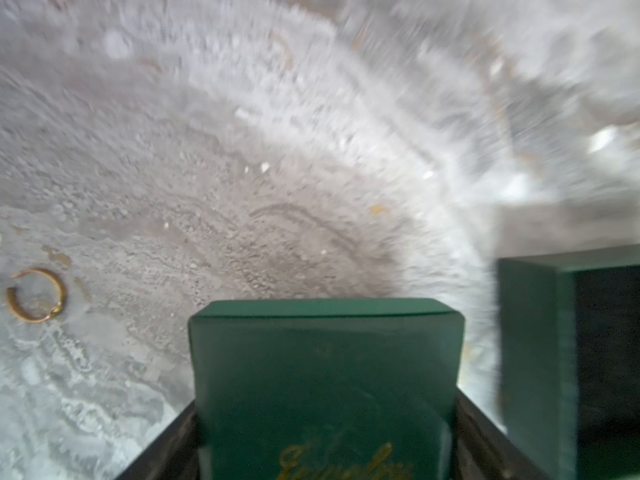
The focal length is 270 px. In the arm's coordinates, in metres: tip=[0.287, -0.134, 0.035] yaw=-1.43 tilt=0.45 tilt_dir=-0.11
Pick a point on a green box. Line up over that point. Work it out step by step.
Green box: pixel (611, 317)
Where the gripper would land: (324, 365)
Offset right in the image ≈ 0.137 m
Offset up in the image ≈ 0.017 m
Image right, in the arm's axes = (cos(yaw), sin(yaw)) = (cos(-1.43), sin(-1.43)) = (0.140, -0.990)
Image up, in the arm's axes = (-sin(yaw), cos(yaw)) = (0.990, 0.140)
Move = offset right * image right + offset up * image up = 0.137 * (0.140, -0.990) + 0.017 * (0.990, 0.140) = (0.036, -0.133) m
Target = tip + move = (0.287, -0.134) + (0.036, -0.133) = (0.323, -0.267) m
Length of the move = sqrt(0.036^2 + (-0.133)^2) = 0.138 m
Lined up already (within 0.02 m)? 0.138 >= 0.02, so no
